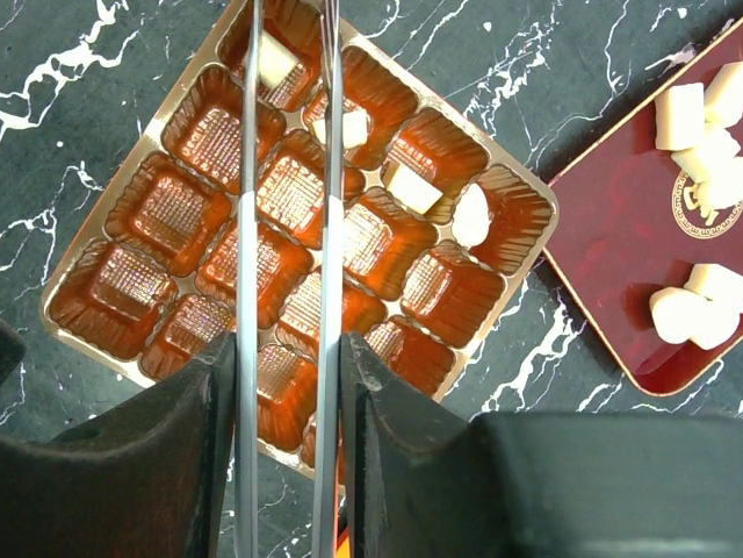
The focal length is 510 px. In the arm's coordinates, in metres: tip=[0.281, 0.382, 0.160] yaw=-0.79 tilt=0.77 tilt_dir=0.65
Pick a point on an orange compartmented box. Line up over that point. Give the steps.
Orange compartmented box: pixel (141, 290)
Where the gripper would land: (267, 291)
Gap right in the picture ≈ -0.066 m
Gap up in the picture ≈ 0.002 m
Picture right, in the arm's axes = (cos(yaw), sin(yaw)) = (cos(-0.79), sin(-0.79)) = (0.704, -0.710)
Picture up, in the arm's axes = (-sin(yaw), cos(yaw)) = (0.710, 0.704)
Move = gap right · picture right + gap up · picture up = -0.066 · (0.704, -0.710) + 0.002 · (0.710, 0.704) = (-0.045, 0.048) m
Target = tip + move = (0.281, 0.382) + (-0.045, 0.048) = (0.236, 0.430) m
Distance to move = √((-0.045)² + 0.048²) = 0.066 m
Already lined up (within 0.02 m)? 0.066 ≥ 0.02, so no
